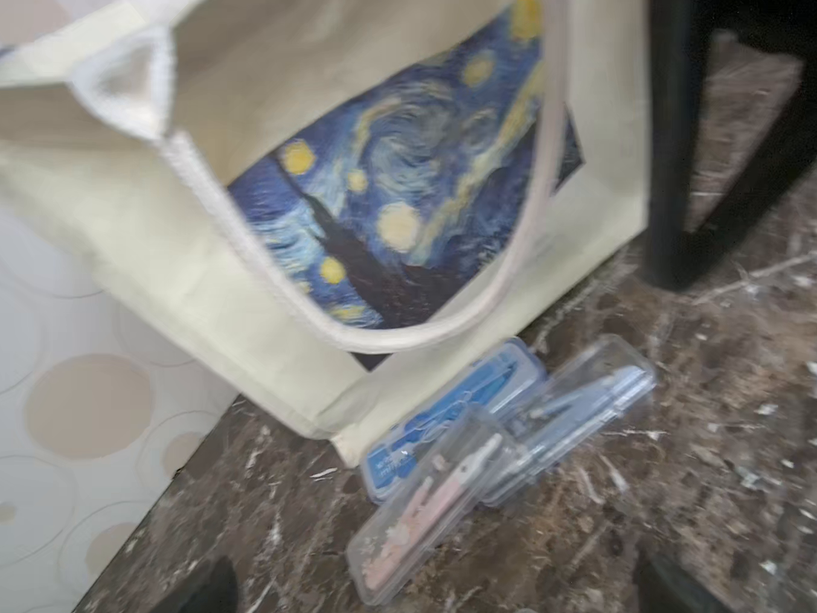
**Question:** Up or down from the gripper's aim in the wrist cam: how far to the canvas bag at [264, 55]? Round it.
**Answer:** up by 11 cm

**Question:** The canvas bag, left of the hand or right of it?
**Answer:** left

**Question:** How much more forward travel do the fingers need to be level with the canvas bag? Round it.
**Answer:** approx. 14 cm

